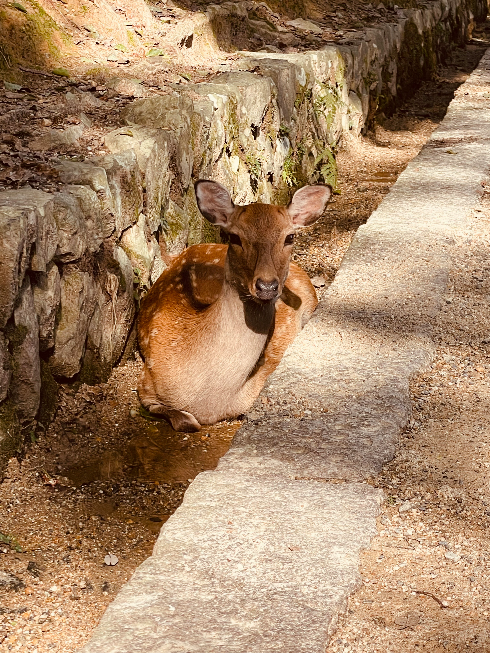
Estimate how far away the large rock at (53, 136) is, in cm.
435.5
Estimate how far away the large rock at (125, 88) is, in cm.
532.0
